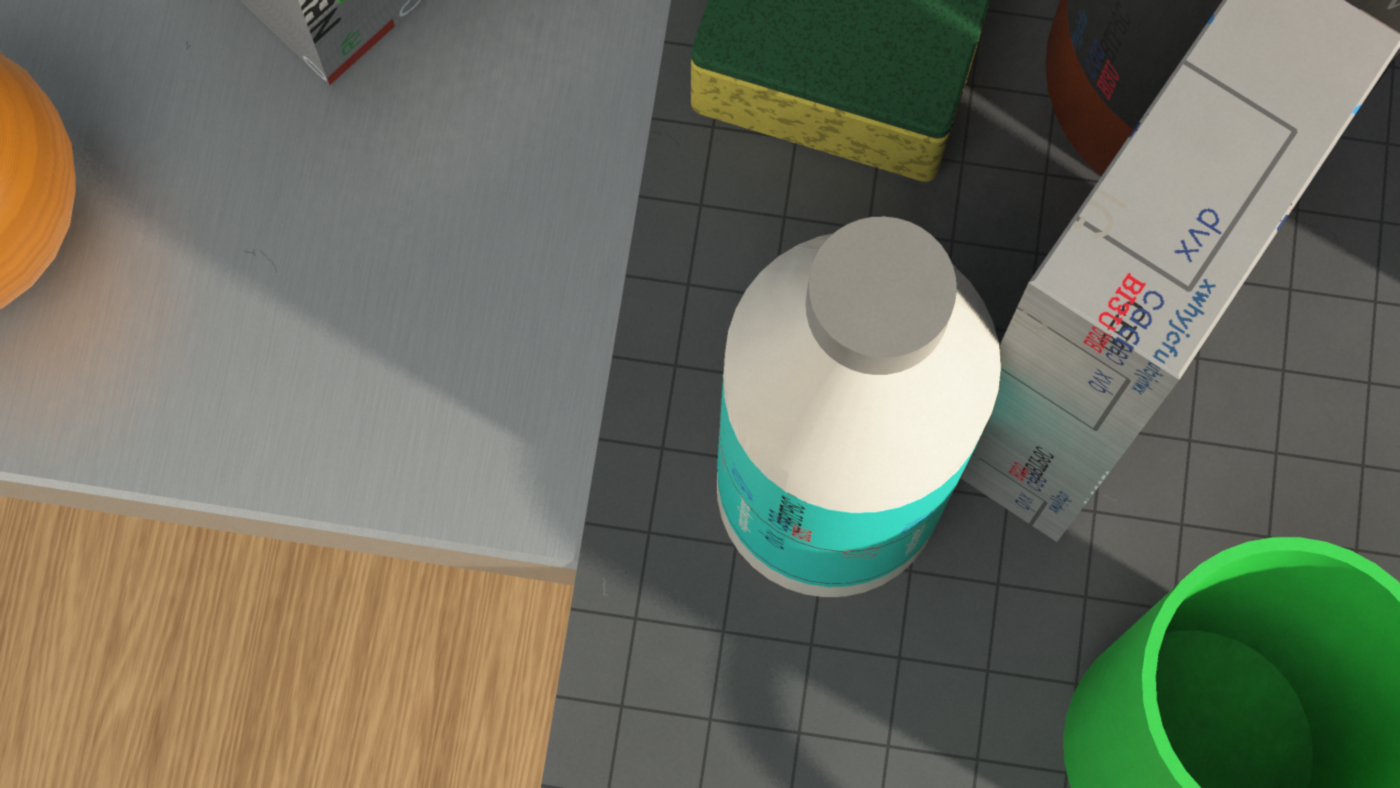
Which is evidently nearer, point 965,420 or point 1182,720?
point 965,420

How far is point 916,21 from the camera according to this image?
64.4 cm

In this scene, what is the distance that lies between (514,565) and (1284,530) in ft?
0.696

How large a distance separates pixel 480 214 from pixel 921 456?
20.1 centimetres

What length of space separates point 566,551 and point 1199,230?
22.1 cm

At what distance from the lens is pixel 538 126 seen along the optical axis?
679 millimetres

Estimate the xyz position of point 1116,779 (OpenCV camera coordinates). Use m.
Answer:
(0.101, 0.093, 0.572)

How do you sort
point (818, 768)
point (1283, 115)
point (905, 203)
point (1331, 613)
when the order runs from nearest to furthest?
point (1283, 115), point (1331, 613), point (818, 768), point (905, 203)

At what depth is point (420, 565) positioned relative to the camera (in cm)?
141.0

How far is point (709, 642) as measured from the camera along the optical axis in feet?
2.095

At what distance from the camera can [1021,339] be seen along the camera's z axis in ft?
1.723

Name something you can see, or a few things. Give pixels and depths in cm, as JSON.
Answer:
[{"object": "box", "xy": [1168, 244], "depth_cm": 49.5}]

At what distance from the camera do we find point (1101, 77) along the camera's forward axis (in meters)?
0.630

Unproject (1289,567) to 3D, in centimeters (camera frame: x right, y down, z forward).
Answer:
(13.7, 4.0, 55.0)

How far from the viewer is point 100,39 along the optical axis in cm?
68.5

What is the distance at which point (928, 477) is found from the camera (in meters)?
0.523

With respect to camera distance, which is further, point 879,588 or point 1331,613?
point 879,588

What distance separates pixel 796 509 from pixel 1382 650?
142 millimetres
